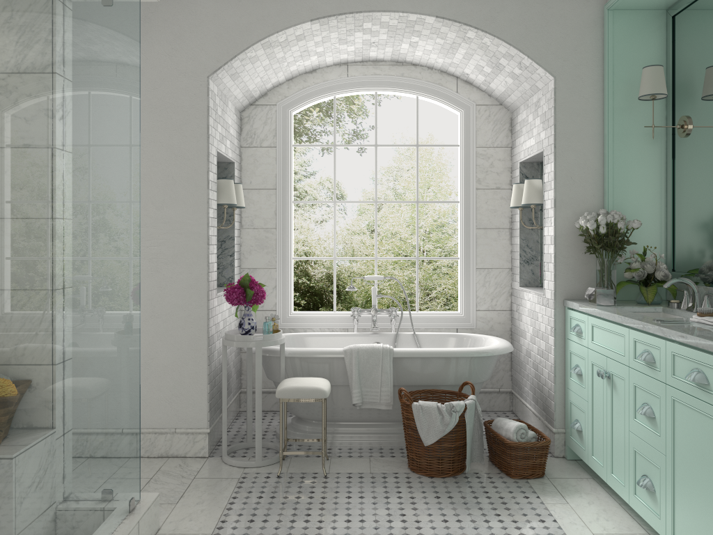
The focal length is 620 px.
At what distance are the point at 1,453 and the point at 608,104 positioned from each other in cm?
415

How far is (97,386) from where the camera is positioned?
107 inches

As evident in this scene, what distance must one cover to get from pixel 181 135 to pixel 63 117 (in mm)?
2075

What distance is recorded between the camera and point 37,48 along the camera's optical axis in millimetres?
2204

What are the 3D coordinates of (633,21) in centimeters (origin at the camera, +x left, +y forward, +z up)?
(-197, 440, 157)

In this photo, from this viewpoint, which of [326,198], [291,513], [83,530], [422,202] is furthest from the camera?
[326,198]

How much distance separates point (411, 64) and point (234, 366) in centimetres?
315

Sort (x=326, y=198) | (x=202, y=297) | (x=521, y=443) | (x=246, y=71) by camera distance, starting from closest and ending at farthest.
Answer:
1. (x=521, y=443)
2. (x=202, y=297)
3. (x=246, y=71)
4. (x=326, y=198)

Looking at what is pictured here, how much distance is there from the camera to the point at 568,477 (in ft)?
13.4

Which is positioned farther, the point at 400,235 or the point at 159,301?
the point at 400,235

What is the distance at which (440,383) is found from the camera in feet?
15.3

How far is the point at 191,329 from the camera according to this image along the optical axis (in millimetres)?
4455

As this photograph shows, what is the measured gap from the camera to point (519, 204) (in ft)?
16.9

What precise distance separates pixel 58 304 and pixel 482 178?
4106 mm

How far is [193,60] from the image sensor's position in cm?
445

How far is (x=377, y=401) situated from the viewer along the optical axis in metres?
4.51

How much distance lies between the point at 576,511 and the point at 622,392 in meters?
0.75

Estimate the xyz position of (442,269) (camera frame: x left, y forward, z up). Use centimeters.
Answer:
(-150, 1077, -48)

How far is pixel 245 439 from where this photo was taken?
487 centimetres

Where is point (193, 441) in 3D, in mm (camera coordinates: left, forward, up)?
(1174, 4455, -1442)

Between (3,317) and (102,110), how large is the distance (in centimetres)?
114

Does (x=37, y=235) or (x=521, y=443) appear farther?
(x=521, y=443)

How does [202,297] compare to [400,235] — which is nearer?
[202,297]
